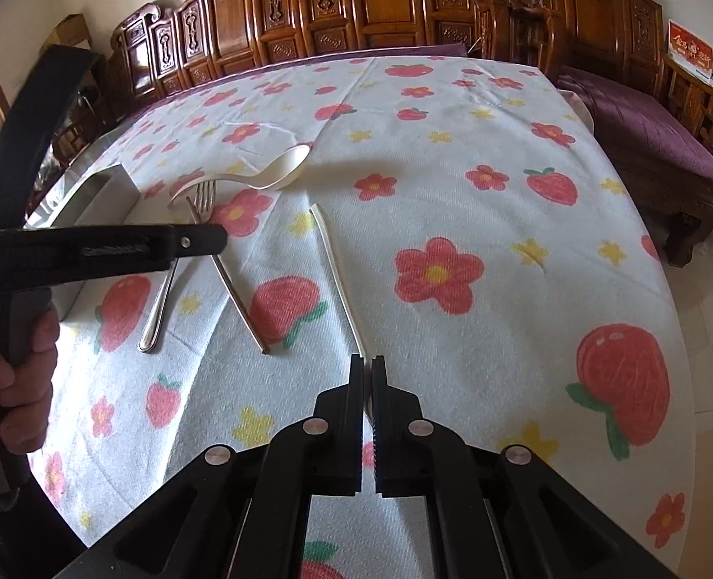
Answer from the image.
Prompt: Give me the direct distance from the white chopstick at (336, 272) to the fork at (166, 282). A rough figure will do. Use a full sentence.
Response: The white chopstick at (336, 272) and the fork at (166, 282) are 14 cm apart.

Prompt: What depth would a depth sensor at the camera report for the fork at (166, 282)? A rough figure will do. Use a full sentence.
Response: From the viewpoint of this photo, the fork at (166, 282) is 22 cm away.

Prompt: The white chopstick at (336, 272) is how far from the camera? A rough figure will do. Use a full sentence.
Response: The image puts the white chopstick at (336, 272) at a depth of 20 cm.

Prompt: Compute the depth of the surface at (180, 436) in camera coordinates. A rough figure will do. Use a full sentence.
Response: The depth of the surface at (180, 436) is 15 cm.

